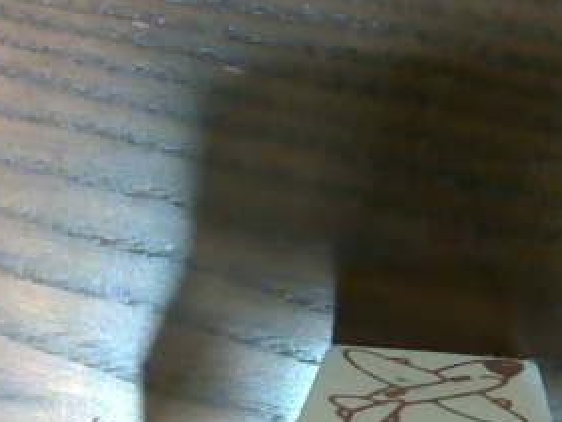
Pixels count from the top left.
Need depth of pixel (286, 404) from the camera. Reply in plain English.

Maybe 9.9 centimetres.

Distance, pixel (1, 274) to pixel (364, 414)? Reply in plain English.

Roughly 6.2 centimetres.

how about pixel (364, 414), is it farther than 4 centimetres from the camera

Yes

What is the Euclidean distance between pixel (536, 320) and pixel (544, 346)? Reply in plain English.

Straight line: 0.4 centimetres.

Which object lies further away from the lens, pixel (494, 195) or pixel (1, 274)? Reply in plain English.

Pixel (1, 274) is the farther one.

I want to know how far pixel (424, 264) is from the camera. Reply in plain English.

I'd estimate 8.8 centimetres.

